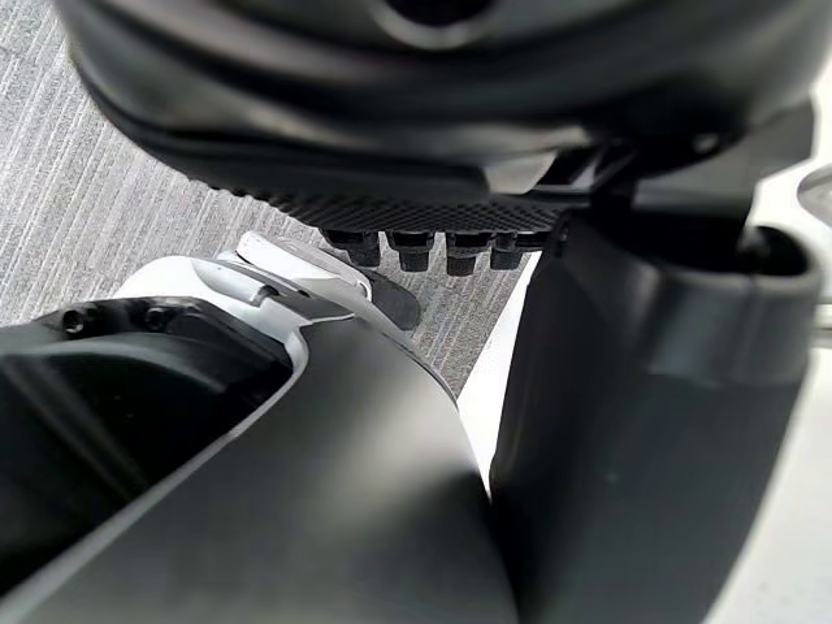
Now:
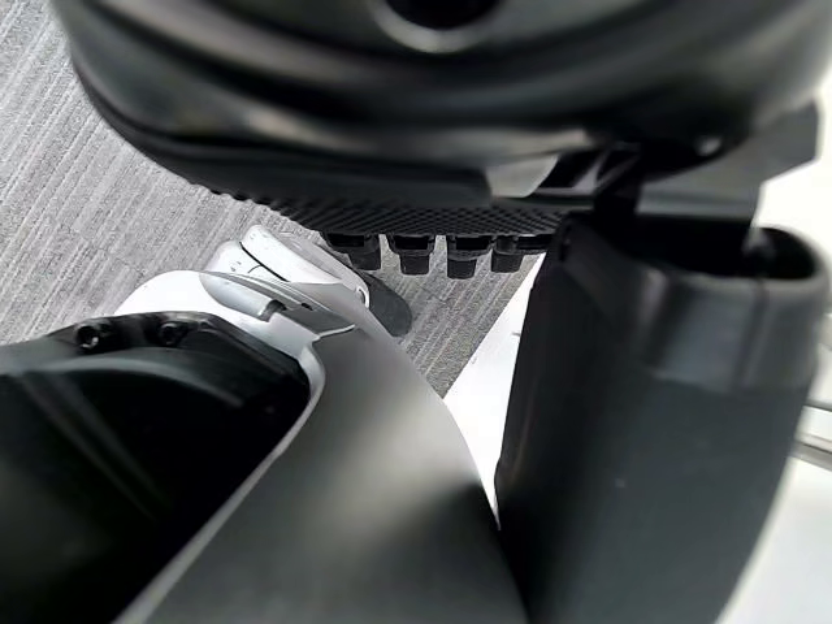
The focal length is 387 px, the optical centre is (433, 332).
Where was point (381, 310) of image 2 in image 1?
[388, 304]
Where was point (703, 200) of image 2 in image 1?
moved
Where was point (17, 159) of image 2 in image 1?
[32, 208]
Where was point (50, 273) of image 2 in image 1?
hidden
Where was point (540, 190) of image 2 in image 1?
on the gripper
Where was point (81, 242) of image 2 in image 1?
[100, 278]
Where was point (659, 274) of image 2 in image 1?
on the gripper
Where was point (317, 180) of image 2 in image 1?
on the gripper
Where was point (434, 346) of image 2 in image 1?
[448, 336]
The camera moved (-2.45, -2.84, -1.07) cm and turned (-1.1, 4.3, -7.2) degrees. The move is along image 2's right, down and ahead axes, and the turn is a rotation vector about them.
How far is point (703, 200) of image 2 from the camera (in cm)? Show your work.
In image 1: it moved, so can't triangulate
Estimated depth ≈ 4.8 cm
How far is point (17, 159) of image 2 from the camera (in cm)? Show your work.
In image 1: (32, 208)
Lens distortion: too large to triangulate
Estimated depth ≈ 52.6 cm
